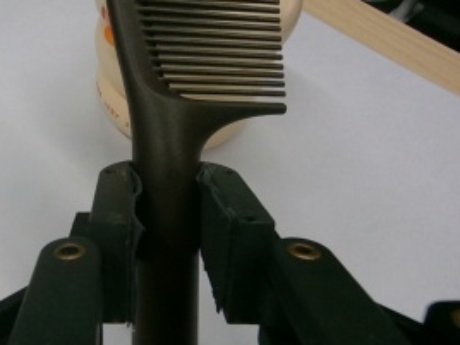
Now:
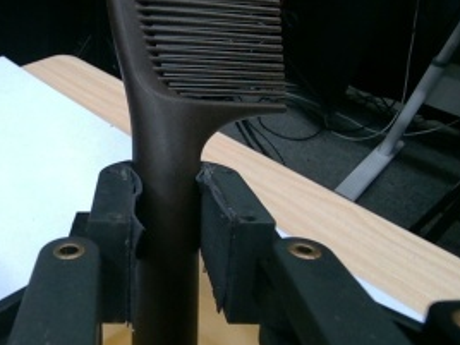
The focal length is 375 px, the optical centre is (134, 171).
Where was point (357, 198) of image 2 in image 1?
hidden
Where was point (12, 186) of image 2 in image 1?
out of view
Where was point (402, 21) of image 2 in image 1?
out of view
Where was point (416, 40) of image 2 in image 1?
out of view
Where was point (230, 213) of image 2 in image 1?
on the gripper
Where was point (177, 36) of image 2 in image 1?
moved
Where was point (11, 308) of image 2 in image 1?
on the gripper
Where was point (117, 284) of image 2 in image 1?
on the gripper
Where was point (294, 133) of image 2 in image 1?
out of view
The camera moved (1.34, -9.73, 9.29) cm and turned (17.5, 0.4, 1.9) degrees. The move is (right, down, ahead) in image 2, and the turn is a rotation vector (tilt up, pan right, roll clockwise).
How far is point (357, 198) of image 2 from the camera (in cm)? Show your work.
Match in image 1: hidden, so can't triangulate
Depth ≈ 122.8 cm
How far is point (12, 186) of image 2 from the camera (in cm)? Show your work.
Match in image 1: out of view, so can't triangulate
Depth ≈ 29.3 cm
